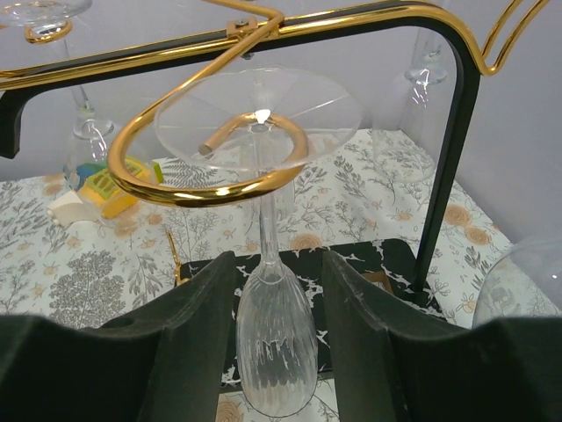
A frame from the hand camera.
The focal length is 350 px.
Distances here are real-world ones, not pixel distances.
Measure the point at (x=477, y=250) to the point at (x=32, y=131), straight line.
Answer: 66.5 centimeters
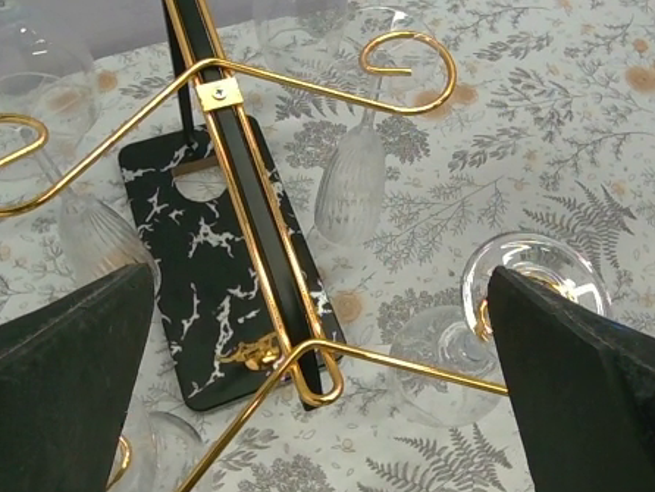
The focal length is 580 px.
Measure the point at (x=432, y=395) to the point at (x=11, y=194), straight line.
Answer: 42.7 centimeters
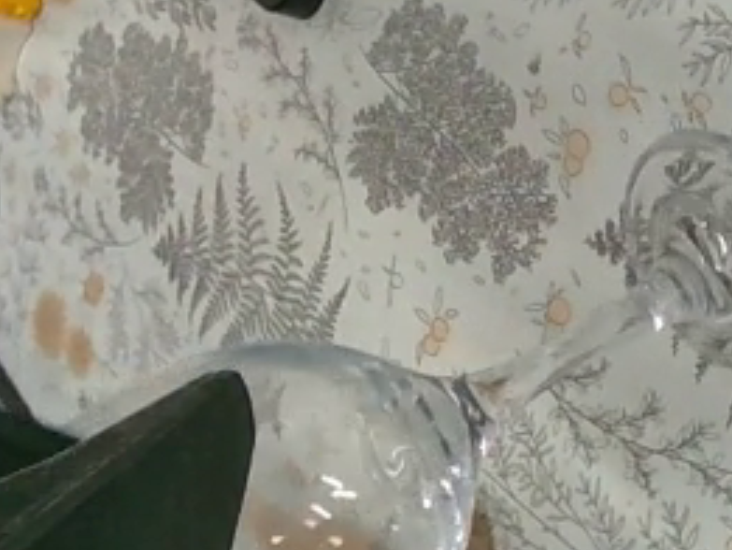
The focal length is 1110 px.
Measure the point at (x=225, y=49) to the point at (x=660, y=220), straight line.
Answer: 27.2 centimeters
